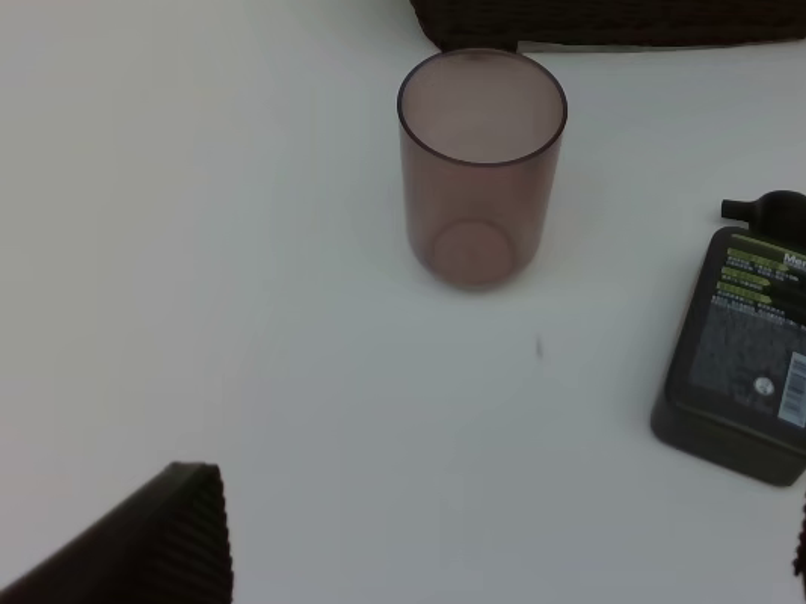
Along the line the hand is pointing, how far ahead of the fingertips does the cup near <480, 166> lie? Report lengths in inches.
9.4
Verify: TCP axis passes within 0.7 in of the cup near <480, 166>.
Nope
